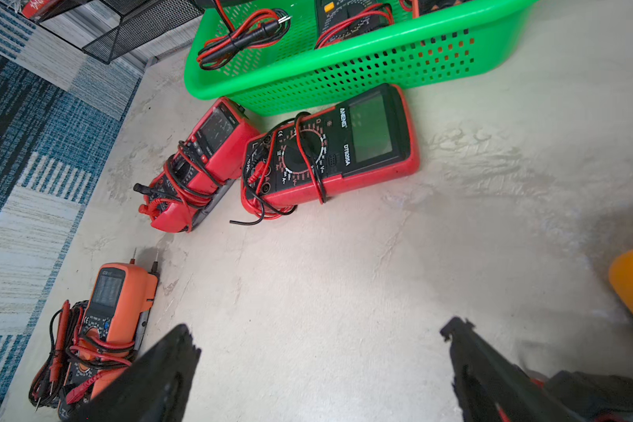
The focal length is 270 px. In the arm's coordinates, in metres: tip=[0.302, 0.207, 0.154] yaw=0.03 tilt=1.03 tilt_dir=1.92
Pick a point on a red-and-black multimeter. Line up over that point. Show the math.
Red-and-black multimeter: at (360, 146)
Going straight down, the gripper lands at: (404, 342)
Offset right in the picture ~ -0.011 m
Offset up in the picture ~ 0.148 m
Picture right, in the arm's axes = (cos(yaw), sin(yaw)) = (cos(0.03), sin(0.03)) = (1.000, 0.030)
Picture up, in the arm's axes = (-sin(yaw), cos(yaw)) = (-0.030, 1.000)
Move = offset right * picture right + offset up * picture up = -0.011 * (1.000, 0.030) + 0.148 * (-0.030, 1.000) = (-0.015, 0.148) m
New position = tip + move = (0.302, 0.207) + (-0.015, 0.148) = (0.287, 0.355) m
Distance to move = sqrt((-0.015)**2 + 0.148**2) = 0.149 m
Lined up before moving (within 0.02 m)? 0.149 >= 0.02, so no
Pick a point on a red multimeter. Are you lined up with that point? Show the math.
Red multimeter: at (181, 195)
Going straight down, the gripper lands at: (404, 342)
Offset right in the picture ~ -0.235 m
Offset up in the picture ~ 0.146 m
Picture right, in the arm's axes = (cos(yaw), sin(yaw)) = (cos(0.03), sin(0.03)) = (1.000, 0.030)
Picture up, in the arm's axes = (-sin(yaw), cos(yaw)) = (-0.030, 1.000)
Move = offset right * picture right + offset up * picture up = -0.235 * (1.000, 0.030) + 0.146 * (-0.030, 1.000) = (-0.239, 0.139) m
New position = tip + move = (0.302, 0.207) + (-0.239, 0.139) = (0.063, 0.346) m
Distance to move = sqrt((-0.239)**2 + 0.139**2) = 0.276 m
Lined up (within 0.02 m)? 0.276 >= 0.02, so no
